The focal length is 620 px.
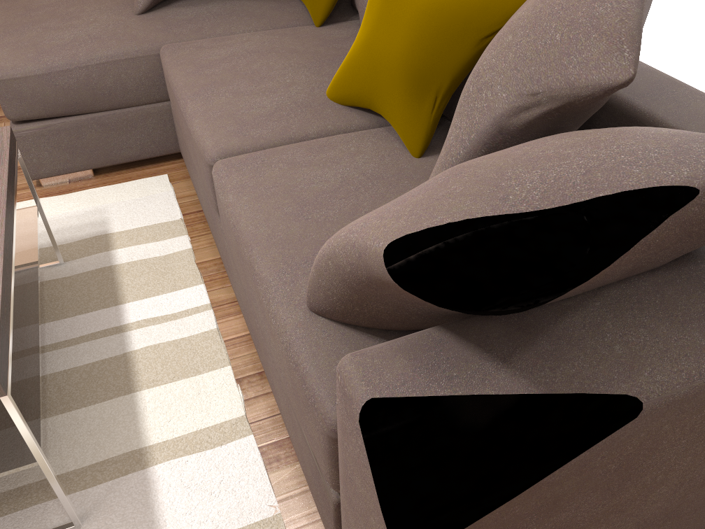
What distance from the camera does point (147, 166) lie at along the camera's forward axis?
9.37 feet

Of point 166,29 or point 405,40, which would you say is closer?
point 405,40

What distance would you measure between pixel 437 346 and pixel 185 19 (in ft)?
7.48

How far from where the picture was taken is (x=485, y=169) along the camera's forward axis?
100 centimetres

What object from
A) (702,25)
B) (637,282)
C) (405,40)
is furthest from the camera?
(702,25)

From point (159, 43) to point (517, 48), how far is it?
69.5 inches

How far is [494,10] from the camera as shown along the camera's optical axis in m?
1.59

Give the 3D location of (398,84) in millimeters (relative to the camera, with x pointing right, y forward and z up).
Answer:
(128, 1734, 503)

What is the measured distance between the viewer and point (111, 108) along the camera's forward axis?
261 centimetres

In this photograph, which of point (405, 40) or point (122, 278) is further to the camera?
point (122, 278)

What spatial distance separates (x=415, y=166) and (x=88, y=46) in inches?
62.6

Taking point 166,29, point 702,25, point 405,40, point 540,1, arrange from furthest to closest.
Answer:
point 166,29, point 702,25, point 405,40, point 540,1

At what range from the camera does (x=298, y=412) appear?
1.31 metres

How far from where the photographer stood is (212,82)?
2179mm

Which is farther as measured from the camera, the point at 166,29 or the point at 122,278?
the point at 166,29

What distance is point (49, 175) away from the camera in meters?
2.68

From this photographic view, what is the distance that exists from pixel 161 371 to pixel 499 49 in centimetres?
132

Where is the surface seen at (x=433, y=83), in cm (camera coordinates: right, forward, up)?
(22, 170, 50)

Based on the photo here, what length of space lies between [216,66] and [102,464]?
1417 mm

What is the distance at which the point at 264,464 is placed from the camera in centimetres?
164

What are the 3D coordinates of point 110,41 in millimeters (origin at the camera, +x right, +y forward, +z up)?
(-984, 2529, 907)

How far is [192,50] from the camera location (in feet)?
8.04

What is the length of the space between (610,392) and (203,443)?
3.84 ft
